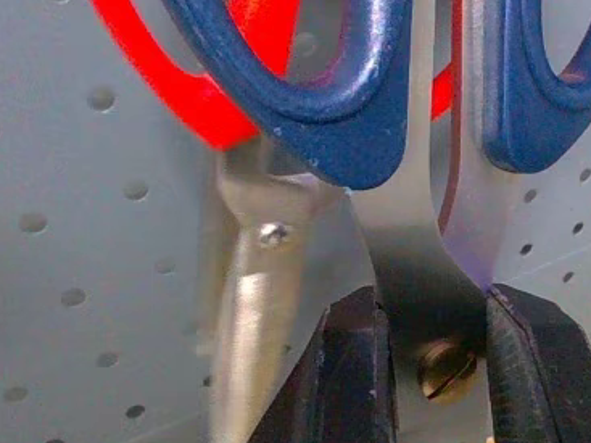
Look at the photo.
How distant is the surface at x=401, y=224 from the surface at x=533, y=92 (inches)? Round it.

1 in

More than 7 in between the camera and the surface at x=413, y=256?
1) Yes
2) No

2

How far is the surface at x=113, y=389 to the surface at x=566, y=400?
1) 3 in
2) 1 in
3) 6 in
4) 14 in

3

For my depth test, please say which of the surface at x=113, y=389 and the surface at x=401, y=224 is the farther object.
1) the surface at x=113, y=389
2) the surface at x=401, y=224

1

